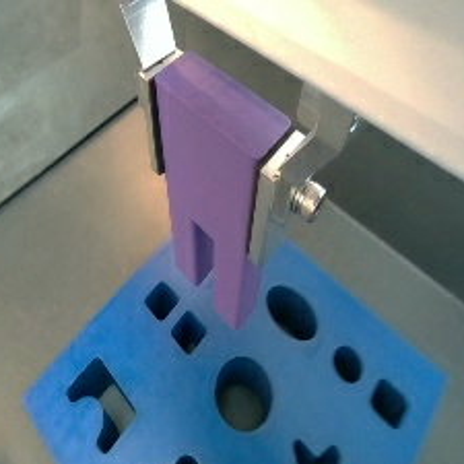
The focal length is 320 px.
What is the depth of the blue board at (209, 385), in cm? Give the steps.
Physical span ≈ 30.7 cm
Edges: (36, 385), (442, 385)
Span in pixels = 442 - 36 = 406 px
Distance = focal length × physical span / span in pixels = 320 × 30.7 / 406 = 24.2 cm
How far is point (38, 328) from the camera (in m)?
0.326
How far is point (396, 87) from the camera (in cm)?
6.5
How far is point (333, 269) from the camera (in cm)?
34.2
